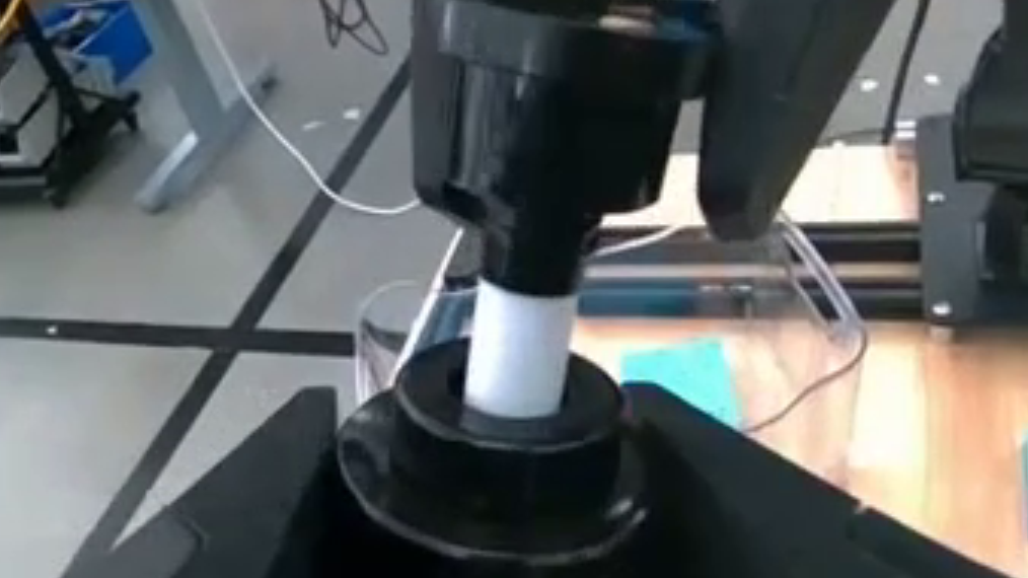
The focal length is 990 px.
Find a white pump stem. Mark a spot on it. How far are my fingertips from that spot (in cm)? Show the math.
Where the fingertips would meet: at (488, 440), depth ≈ 11.0 cm
White pump stem: at (518, 345), depth ≈ 8.3 cm
Ahead = object depth - fingertip depth = 8.3 - 11.0 = -2.7 cm
Right of the fingertips ≈ 0.0 cm
Down from the fingertips ≈ -1.3 cm
Straight-line distance = √(ahead² + right² + down²) = √((-2.7)² + 0.0² + (-1.3)²) = 3.0 cm
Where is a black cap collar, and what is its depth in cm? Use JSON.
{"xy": [488, 485], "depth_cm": 8.3}
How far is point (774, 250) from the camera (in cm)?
64.6
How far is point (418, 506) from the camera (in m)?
0.084
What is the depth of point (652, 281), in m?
0.671
